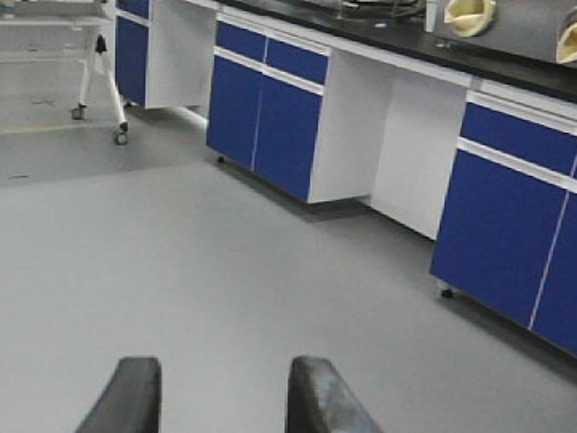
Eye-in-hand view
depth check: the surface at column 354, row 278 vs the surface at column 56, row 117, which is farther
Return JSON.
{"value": "surface at column 56, row 117"}
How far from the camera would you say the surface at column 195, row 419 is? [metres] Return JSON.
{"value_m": 1.84}
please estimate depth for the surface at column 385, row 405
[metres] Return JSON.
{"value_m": 2.01}
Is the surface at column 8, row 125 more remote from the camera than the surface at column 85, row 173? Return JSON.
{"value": true}
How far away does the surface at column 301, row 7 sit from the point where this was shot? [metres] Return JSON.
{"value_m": 3.19}
